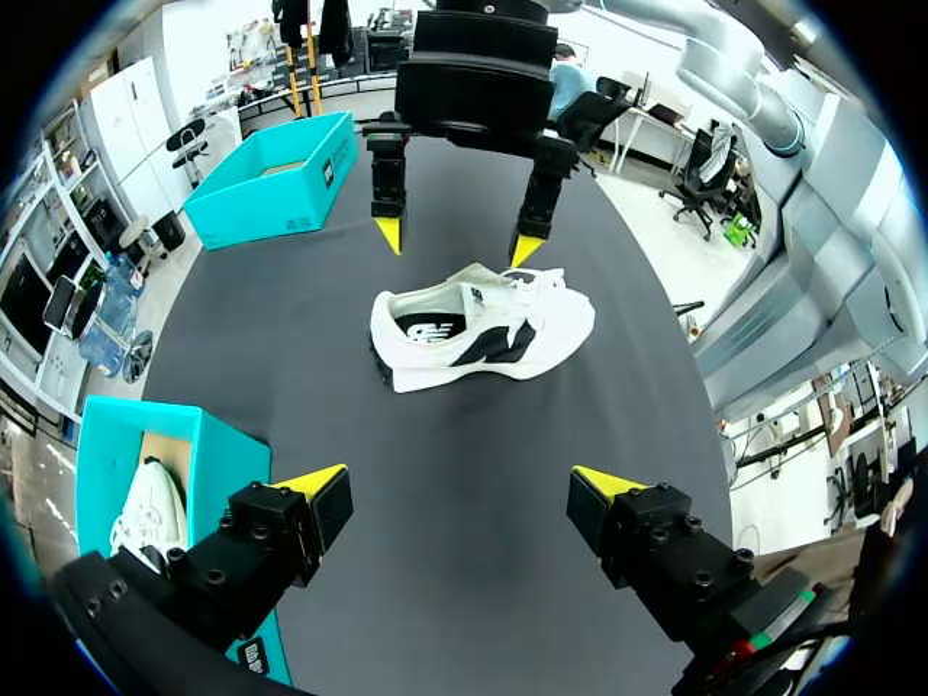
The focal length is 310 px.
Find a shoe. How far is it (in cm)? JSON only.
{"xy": [514, 322], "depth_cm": 32.9}
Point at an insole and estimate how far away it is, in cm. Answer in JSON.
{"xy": [427, 326], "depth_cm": 35.7}
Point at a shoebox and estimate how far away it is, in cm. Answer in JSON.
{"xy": [279, 181], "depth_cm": 38.8}
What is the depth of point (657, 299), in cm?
48.5
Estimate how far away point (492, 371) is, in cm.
38.6
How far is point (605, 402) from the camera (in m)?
0.377
